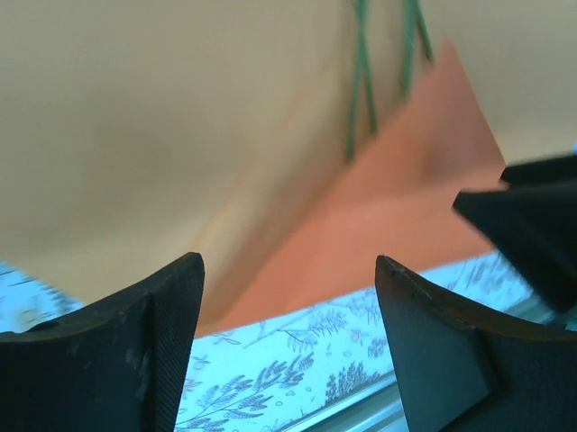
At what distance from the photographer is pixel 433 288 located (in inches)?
4.01

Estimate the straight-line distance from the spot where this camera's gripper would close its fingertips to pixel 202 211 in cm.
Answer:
8.8

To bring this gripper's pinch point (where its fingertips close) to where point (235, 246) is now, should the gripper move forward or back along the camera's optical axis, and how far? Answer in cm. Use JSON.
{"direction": "forward", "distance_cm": 7.9}

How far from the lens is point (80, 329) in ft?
0.240

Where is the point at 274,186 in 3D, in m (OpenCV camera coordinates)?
(-0.007, -0.020, 0.236)

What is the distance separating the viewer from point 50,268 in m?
0.185

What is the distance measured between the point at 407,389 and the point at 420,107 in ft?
0.784

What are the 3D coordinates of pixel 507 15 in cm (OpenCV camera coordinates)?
(20.4, -18.5, 32.2)

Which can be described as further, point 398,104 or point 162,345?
point 398,104

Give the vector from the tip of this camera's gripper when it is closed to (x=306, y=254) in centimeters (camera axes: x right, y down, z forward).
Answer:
(1.4, 0.8, 10.3)

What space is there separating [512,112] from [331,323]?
10.62 inches

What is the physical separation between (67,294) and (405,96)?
0.881ft

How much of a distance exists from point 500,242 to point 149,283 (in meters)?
0.175

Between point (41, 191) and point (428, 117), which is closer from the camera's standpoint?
point (41, 191)

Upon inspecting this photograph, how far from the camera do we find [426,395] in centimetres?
9.3

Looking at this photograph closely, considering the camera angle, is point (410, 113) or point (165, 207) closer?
point (165, 207)

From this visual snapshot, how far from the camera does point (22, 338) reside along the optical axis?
0.062 meters

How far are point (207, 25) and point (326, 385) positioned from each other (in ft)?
0.868

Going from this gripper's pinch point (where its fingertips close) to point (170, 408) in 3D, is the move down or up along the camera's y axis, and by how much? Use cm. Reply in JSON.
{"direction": "down", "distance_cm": 4.2}

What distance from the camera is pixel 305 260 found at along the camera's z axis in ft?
0.828

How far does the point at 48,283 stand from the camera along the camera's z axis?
18.5 cm

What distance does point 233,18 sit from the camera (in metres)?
0.214

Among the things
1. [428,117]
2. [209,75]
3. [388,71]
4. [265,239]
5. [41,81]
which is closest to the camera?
[41,81]

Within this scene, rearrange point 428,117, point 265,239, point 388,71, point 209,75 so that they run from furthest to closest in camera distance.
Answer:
point 428,117 → point 388,71 → point 265,239 → point 209,75

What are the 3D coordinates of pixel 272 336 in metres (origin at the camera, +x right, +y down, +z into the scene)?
(-0.009, 0.084, 0.247)

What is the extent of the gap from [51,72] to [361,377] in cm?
29.4

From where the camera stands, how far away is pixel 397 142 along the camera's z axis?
0.914 feet
